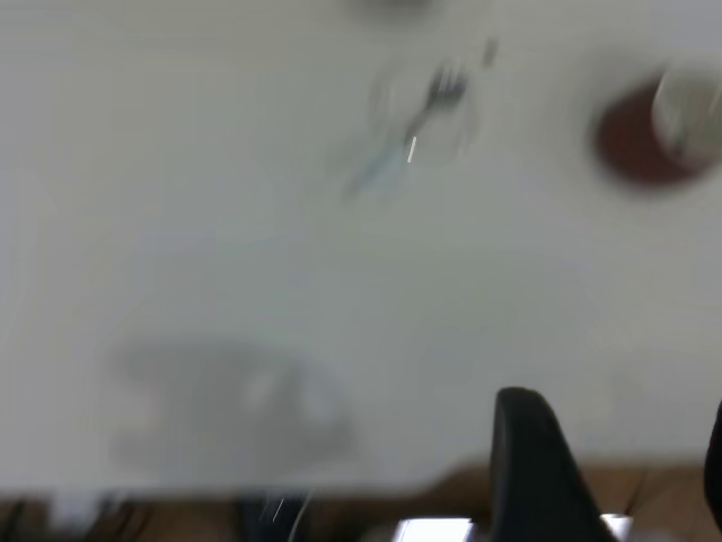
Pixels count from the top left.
What distance is the surface at (58, 254) from the camera at?
Answer: 495 millimeters
Quick one: depth of the surface at (633, 470)?
Answer: 544 millimeters
Please report the distance between the lens and the surface at (361, 340).
Answer: 522 millimeters
Camera-to-surface at (183, 273) range?
Answer: 507 millimeters
Let me know whether the surface at (192, 208) is farther from the camera than 1000 millimeters.
Answer: No
What depth does the camera see the surface at (310, 442) at?
Answer: 509 millimeters
Say the depth of the surface at (590, 228).
Answer: 562 millimeters
